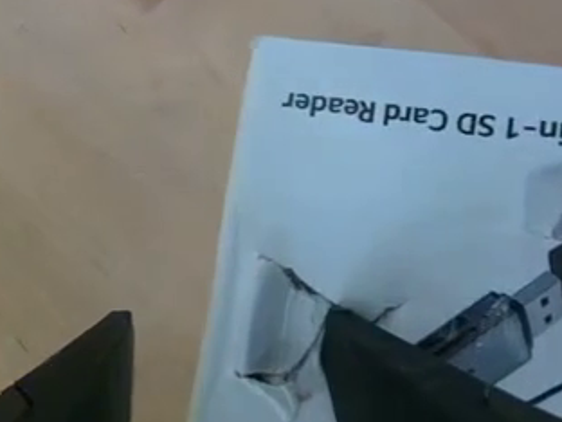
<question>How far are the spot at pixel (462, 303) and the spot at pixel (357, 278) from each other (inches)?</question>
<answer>Just about 0.7 inches.</answer>
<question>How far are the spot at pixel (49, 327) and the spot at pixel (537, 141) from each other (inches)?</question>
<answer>Just about 4.3 inches.</answer>
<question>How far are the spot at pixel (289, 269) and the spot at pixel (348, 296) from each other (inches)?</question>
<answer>Just about 0.5 inches.</answer>
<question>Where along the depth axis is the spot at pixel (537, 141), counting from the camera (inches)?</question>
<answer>The camera is 4.8 inches from the spot at pixel (537, 141).</answer>
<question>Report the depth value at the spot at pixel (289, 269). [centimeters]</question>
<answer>I'd say 11.7 centimeters.</answer>
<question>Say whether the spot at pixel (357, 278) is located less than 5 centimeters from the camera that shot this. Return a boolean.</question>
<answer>false</answer>
